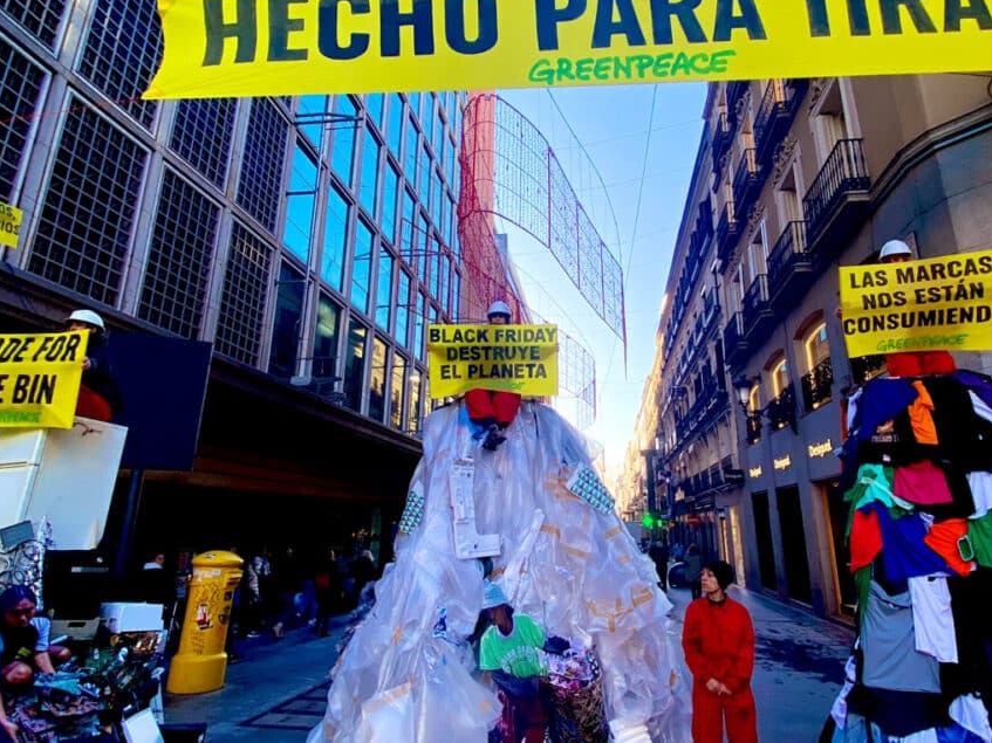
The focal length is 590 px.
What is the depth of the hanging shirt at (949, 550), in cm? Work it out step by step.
Edge pixels: (956, 518), (956, 575)
Real span ≈ 34.5 cm
Apparent span = 575 - 518 = 57 px
Distance from the camera = focal length · real span / apparent span = 590 · 34.5 / 57 = 357.1 cm
